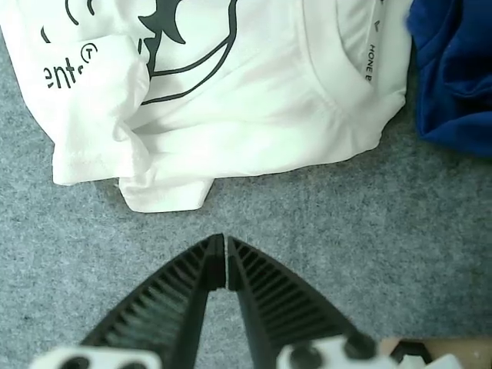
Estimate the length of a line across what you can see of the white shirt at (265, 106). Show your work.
Physical size ≈ 24.2 cm
Edge pixels: (27, 106), (402, 106)
Size in the image = 402 − 27 = 375 px
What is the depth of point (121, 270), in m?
0.253
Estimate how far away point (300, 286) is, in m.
0.100
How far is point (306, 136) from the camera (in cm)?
19.1
